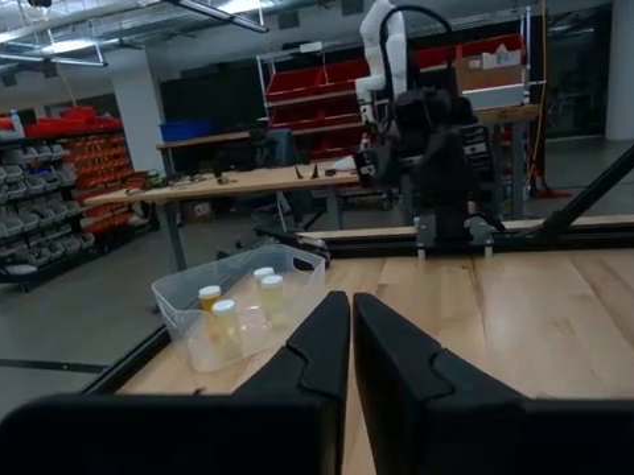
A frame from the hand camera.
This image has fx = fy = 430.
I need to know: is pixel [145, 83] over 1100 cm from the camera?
No.
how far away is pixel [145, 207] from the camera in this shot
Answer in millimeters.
3795 mm.
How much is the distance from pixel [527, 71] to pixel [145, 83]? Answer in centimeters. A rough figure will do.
379 cm.
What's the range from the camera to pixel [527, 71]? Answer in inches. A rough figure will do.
97 in.
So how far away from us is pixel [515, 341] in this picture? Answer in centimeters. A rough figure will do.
46 cm.
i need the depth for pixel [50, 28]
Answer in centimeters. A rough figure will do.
386 cm.
